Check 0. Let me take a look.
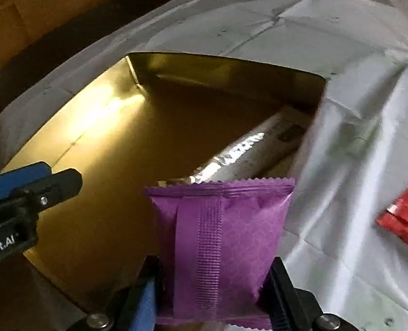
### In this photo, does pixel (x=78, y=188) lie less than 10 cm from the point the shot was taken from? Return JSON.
{"estimate": false}

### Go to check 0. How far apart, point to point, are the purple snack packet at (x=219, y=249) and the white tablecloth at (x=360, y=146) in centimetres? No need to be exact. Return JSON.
{"estimate_cm": 23}

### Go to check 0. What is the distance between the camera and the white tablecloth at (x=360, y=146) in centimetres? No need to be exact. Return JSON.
{"estimate_cm": 26}

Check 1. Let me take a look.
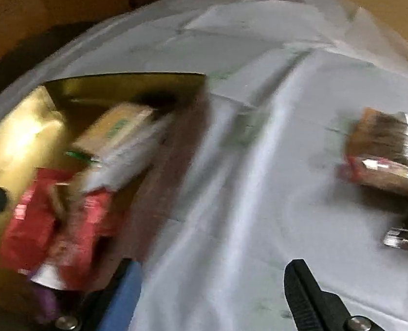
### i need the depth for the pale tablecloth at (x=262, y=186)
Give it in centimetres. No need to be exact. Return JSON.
{"estimate_cm": 26}

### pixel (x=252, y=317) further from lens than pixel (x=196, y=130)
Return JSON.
{"estimate": false}

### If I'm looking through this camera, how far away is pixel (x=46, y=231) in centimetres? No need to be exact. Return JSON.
{"estimate_cm": 24}

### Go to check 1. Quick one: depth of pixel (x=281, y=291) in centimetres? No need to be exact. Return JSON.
{"estimate_cm": 19}

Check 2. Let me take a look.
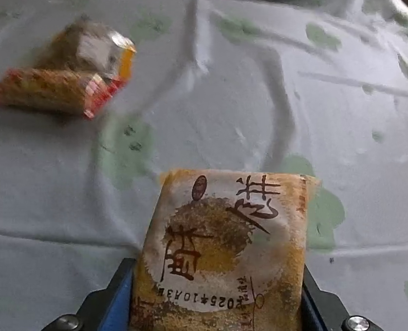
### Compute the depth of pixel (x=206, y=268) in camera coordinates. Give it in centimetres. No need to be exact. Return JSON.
{"estimate_cm": 10}

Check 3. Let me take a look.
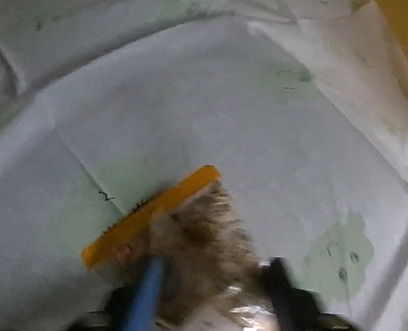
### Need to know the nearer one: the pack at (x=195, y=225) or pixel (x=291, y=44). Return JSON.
{"estimate": "pack at (x=195, y=225)"}

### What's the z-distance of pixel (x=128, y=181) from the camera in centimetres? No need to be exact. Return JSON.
{"estimate_cm": 15}

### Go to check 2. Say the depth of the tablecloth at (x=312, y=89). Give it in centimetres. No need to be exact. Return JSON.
{"estimate_cm": 24}

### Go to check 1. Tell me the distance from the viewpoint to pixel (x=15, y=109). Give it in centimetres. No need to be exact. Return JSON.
{"estimate_cm": 36}

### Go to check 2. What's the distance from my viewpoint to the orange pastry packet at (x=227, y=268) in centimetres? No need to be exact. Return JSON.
{"estimate_cm": 10}

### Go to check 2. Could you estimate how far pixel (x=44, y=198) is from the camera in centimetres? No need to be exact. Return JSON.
{"estimate_cm": 16}

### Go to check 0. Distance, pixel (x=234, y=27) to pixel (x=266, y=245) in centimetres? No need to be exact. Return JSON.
{"estimate_cm": 46}

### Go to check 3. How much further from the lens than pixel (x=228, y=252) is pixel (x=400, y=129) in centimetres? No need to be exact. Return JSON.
{"estimate_cm": 33}

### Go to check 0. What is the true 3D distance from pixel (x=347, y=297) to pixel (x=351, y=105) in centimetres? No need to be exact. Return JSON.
{"estimate_cm": 21}

